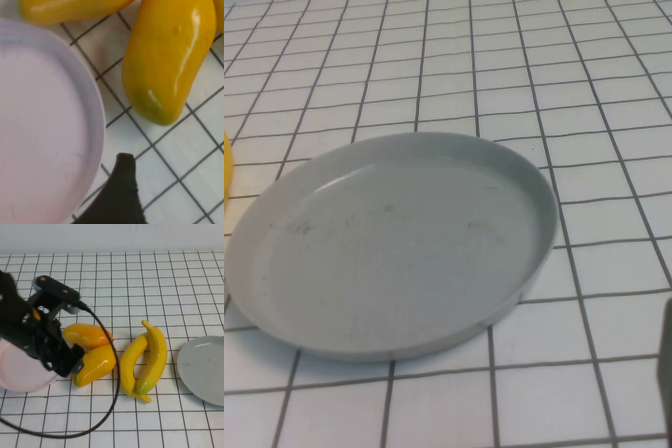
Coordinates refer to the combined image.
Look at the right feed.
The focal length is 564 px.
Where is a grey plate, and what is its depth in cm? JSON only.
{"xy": [391, 242], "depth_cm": 33.6}
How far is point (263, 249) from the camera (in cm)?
33.7
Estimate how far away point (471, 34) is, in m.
0.57
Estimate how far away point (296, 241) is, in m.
0.34
